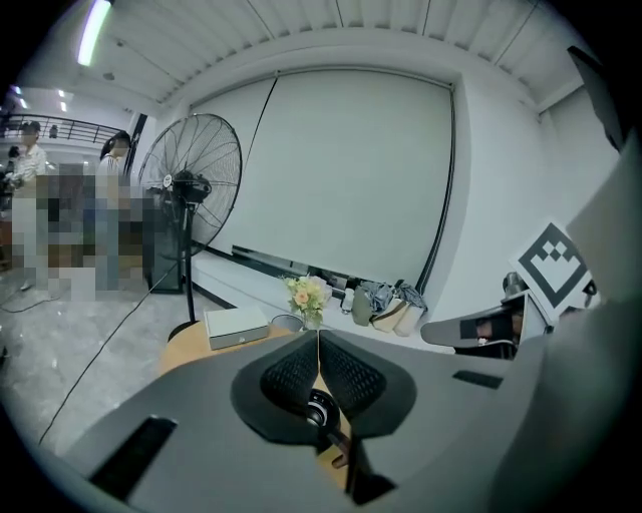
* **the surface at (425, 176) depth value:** 89.6 cm
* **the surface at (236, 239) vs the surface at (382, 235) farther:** the surface at (236, 239)
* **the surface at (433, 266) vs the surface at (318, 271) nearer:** the surface at (433, 266)
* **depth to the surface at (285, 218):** 119.9 cm
